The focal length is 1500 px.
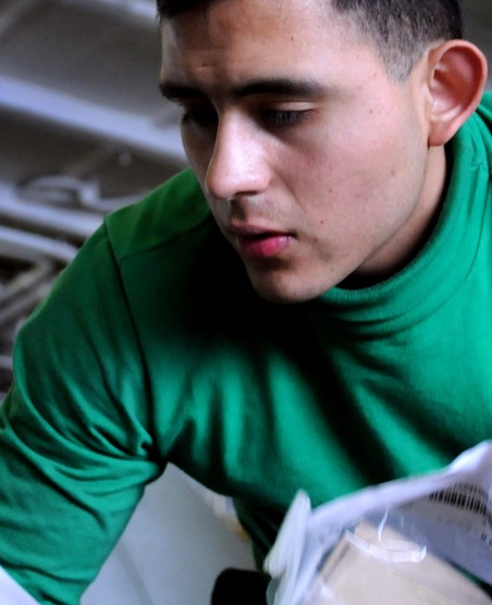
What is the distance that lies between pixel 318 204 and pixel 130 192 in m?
6.17

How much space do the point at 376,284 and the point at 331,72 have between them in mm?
184

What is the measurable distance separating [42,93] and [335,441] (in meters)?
5.28

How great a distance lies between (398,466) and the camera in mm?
1151

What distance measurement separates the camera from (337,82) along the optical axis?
103cm

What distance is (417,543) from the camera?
31.5 inches

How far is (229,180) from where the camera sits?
1.02 meters

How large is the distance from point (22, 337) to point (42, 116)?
5.02 m

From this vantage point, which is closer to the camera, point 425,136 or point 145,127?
point 425,136

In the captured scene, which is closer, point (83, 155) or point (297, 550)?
point (297, 550)

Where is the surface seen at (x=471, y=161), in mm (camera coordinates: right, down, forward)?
(169, -105, 1155)

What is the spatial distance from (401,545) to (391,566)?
0.07ft

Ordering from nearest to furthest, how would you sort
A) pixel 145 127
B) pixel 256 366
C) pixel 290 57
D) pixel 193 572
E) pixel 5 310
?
pixel 290 57
pixel 256 366
pixel 193 572
pixel 145 127
pixel 5 310

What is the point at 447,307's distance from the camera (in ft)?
3.68

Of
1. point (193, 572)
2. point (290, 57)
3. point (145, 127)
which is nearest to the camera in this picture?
point (290, 57)

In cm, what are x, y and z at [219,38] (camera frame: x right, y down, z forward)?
(-2, -17, 101)

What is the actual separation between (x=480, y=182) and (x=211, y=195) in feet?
0.76

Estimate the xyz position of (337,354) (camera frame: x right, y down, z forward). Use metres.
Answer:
(0.07, 0.04, 1.15)

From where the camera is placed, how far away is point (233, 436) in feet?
3.89

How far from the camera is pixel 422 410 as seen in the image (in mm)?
1138

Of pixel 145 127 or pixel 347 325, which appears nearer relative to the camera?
pixel 347 325

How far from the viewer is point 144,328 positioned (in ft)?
3.93

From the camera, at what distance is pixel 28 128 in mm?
6737
